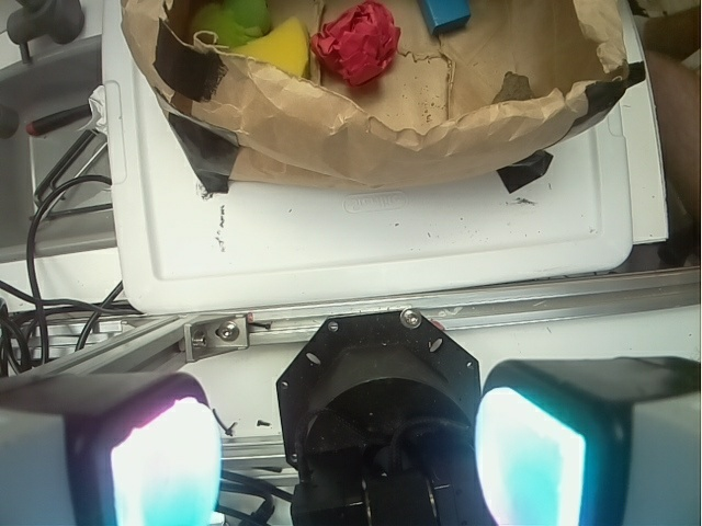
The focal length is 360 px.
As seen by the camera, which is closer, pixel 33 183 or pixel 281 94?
pixel 281 94

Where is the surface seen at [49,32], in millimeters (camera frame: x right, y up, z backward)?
(-264, 218, -298)

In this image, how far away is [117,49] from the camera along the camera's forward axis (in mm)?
281

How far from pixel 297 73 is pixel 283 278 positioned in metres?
0.154

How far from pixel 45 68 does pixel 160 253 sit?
228 mm

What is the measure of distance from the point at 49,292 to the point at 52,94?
0.612 feet

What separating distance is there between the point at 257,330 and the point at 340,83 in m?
0.211

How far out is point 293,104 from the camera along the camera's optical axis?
0.162 metres

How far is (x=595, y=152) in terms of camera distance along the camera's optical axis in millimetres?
296

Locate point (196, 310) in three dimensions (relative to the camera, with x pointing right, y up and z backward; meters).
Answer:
(-0.110, -0.036, -0.290)

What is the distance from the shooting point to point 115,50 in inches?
11.06

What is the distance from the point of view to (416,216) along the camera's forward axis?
0.954 feet

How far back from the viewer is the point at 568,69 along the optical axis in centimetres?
24.0

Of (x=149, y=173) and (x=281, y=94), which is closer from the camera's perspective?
(x=281, y=94)

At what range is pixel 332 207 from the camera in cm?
29.1

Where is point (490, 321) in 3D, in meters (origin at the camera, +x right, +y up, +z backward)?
(0.128, -0.045, -0.291)

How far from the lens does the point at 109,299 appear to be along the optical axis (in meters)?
0.307

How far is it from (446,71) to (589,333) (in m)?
0.250

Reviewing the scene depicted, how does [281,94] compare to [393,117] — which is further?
[393,117]

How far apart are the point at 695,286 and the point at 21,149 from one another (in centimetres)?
65.1

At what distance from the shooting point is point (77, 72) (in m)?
0.313
